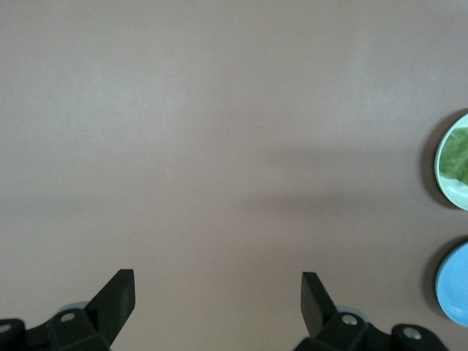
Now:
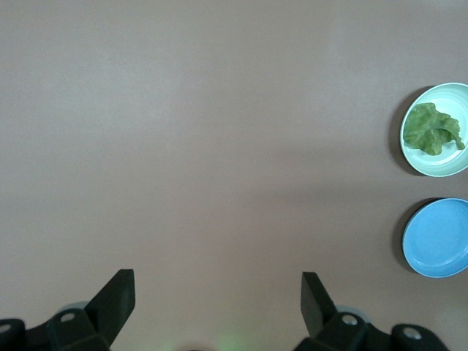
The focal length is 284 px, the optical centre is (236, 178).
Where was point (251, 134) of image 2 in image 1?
[263, 160]
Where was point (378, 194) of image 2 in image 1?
[407, 229]
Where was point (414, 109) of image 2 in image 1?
[452, 134]
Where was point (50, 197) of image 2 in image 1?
[34, 227]
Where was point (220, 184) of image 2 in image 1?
[227, 216]
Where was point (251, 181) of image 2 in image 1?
[263, 213]
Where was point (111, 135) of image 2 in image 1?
[104, 159]
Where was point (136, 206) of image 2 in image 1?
[131, 239]
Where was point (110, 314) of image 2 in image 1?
on the gripper
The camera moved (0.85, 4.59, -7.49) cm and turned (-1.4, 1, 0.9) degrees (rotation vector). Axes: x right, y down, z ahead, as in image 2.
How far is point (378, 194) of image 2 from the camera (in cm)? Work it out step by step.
Same point in image 1: (407, 229)
Lens distortion: small
Corrected for the turn = (407, 229) rotated by (1.4, -1, -0.9) degrees = (400, 219)
Disparity in y = 219 - 194 = 25 px
Pixels from centre = 219 - 178 = 41 px
Depth = (focal length · move down - pixels from centre · move ahead) / disparity = (284 · 4.59 - 41 · (-7.49)) / 25 = (1303.56 - (-307.09)) / 25 = 1610.65 / 25 = 64.4 cm
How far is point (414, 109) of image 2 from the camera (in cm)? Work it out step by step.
Same point in image 1: (452, 134)
Lens distortion: small
Corrected for the turn = (452, 134) rotated by (1.4, -1, -0.9) degrees = (444, 124)
Disparity in x = 444 - 414 = 30 px
Pixels from centre = 444 - 236 = 208 px
Depth = (focal length · move right - pixels from centre · move ahead) / disparity = (284 · 0.85 - 208 · (-7.49)) / 30 = (241.4 - (-1557.92)) / 30 = 1799.32 / 30 = 60.0 cm
